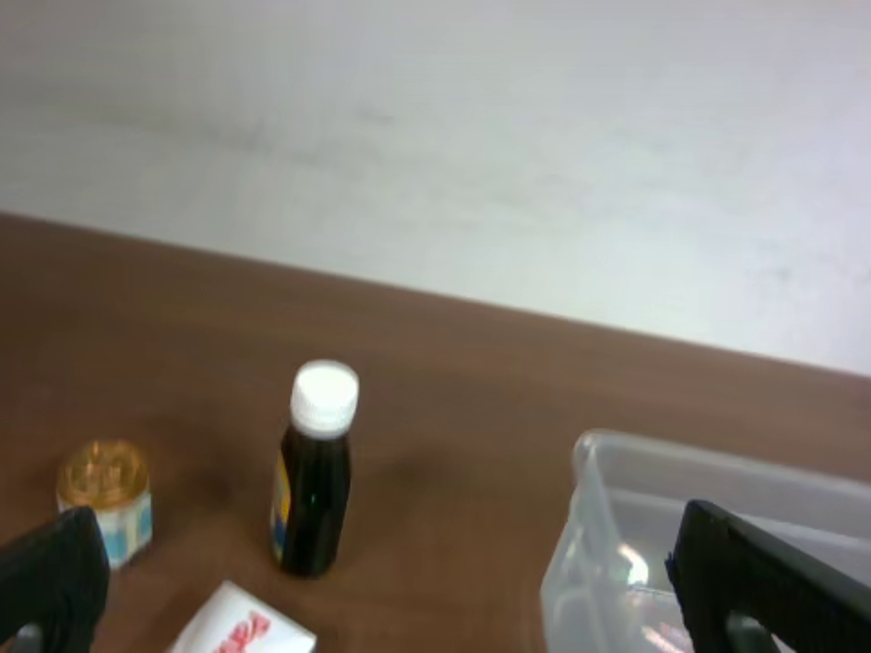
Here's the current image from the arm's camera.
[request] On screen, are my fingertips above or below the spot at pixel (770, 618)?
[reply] Above
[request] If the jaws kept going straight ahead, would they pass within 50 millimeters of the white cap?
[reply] No
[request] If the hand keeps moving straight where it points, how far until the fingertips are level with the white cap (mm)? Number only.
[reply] 148
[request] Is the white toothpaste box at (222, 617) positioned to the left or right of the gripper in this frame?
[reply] left
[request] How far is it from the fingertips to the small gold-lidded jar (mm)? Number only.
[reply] 225
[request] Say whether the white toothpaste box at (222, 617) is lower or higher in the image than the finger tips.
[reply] Lower
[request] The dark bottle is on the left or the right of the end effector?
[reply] left
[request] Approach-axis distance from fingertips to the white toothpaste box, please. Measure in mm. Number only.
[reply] 99
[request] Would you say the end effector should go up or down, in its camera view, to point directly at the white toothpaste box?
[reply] down
